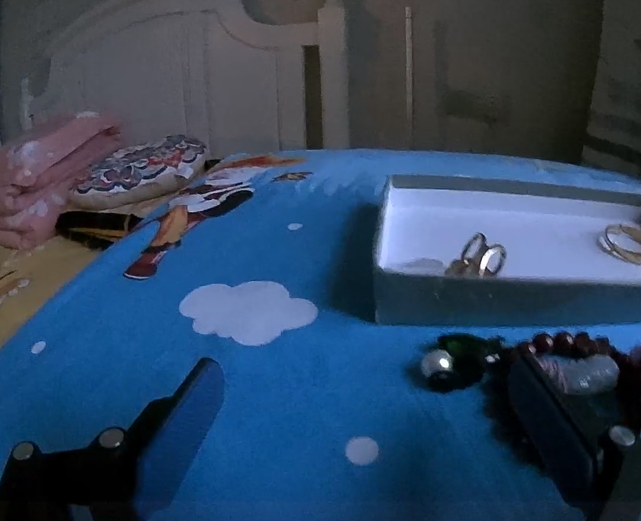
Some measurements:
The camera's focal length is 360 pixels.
In this image, the depth of the surface at x=455, y=238 is roughly 11in.
The camera's distance to the surface at x=217, y=115 is greater than its distance to the surface at x=178, y=504 by 37in.
Seen from the camera, the surface at x=274, y=310 lies at a depth of 8in.
The surface at x=261, y=494 sits 4in from the camera.
The depth at the surface at x=480, y=59 is 32in.
The estimated depth of the surface at x=60, y=337 from the camera is 8in.
